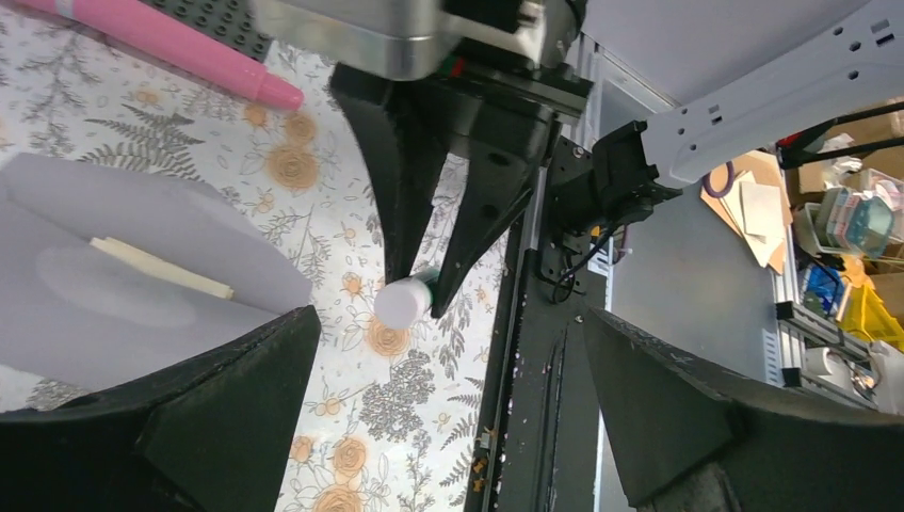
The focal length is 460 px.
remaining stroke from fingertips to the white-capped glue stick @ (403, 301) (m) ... 0.028
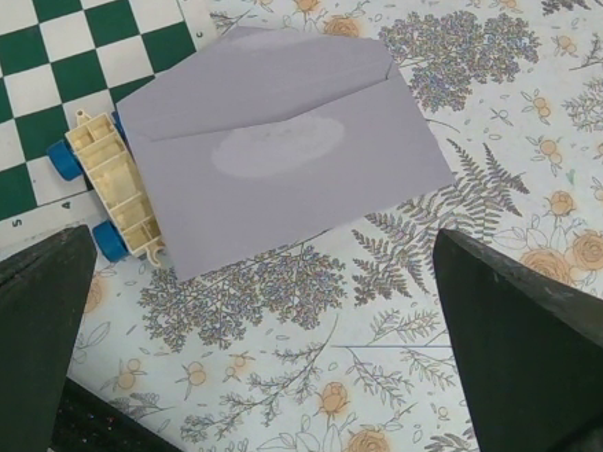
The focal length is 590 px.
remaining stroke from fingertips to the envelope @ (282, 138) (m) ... 0.199
